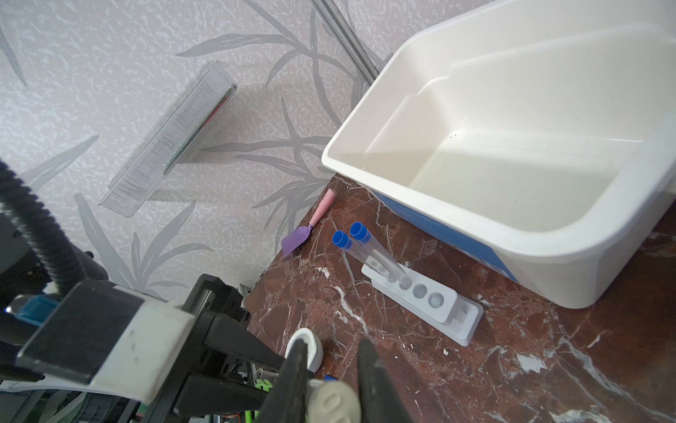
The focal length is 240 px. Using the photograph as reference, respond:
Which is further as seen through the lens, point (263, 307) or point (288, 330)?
point (263, 307)

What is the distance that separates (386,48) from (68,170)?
78.8cm

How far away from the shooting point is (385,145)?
15.95 inches

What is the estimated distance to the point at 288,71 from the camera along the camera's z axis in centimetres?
64.3

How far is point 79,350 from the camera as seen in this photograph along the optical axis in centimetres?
8.8

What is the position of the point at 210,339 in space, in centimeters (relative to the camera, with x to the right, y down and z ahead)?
(-7.9, 7.9, 15.9)

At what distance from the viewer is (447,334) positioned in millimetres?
283

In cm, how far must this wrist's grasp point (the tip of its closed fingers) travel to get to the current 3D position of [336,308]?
35.4

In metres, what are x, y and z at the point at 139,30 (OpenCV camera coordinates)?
(-0.399, -0.361, 0.502)

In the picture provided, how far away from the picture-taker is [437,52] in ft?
1.145

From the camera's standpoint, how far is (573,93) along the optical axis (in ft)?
0.857

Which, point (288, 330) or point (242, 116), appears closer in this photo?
point (288, 330)

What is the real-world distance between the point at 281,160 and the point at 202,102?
254 mm

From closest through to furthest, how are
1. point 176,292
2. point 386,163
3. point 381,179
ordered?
point 381,179 → point 386,163 → point 176,292

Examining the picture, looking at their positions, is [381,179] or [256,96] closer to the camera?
[381,179]

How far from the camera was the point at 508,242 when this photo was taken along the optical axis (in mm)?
132

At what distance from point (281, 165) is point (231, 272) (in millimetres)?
347

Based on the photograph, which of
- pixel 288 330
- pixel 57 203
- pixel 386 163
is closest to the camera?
pixel 386 163

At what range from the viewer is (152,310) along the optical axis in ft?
0.336

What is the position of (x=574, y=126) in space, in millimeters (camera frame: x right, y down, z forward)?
(294, -97, 285)

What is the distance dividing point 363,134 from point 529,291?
28.7cm

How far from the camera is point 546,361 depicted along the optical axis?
22.0 cm

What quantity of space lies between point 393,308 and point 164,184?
60.3cm

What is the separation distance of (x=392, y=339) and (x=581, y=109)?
1.125 feet

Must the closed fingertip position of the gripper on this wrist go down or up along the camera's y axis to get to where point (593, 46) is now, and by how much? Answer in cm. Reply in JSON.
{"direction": "up", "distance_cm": 19.6}

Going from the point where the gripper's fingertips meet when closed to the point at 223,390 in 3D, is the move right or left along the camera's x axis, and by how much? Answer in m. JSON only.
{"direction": "left", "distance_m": 0.066}

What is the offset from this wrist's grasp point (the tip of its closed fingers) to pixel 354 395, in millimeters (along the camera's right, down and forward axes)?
(8, 0, -24)
